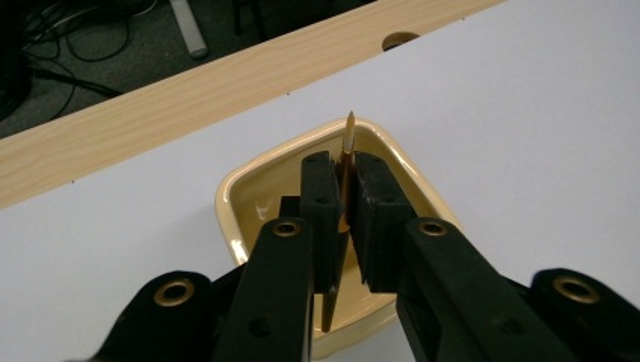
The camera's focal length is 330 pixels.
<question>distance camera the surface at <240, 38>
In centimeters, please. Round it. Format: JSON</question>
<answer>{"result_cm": 132}</answer>
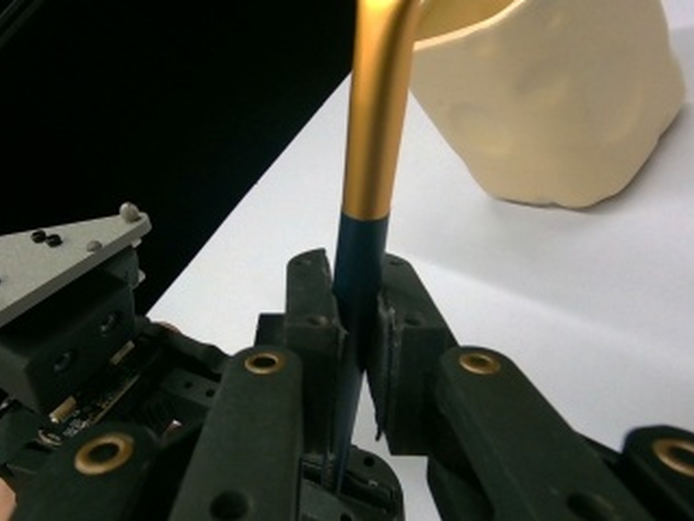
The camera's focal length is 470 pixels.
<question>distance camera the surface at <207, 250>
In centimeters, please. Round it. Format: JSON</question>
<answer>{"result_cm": 53}</answer>
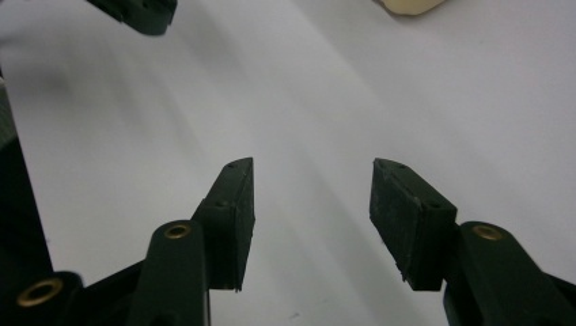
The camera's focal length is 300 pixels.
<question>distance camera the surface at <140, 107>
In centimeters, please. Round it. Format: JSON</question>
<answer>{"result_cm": 22}</answer>
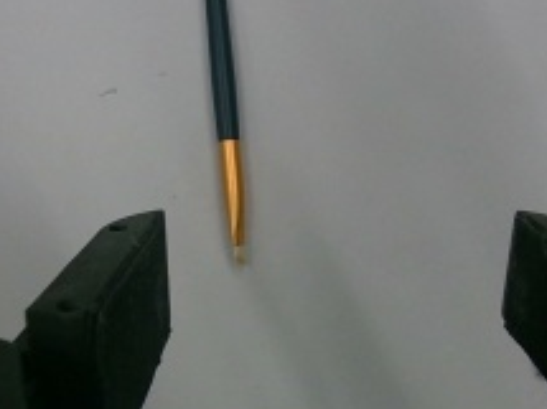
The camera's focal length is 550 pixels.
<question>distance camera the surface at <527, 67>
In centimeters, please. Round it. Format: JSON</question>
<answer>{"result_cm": 20}</answer>
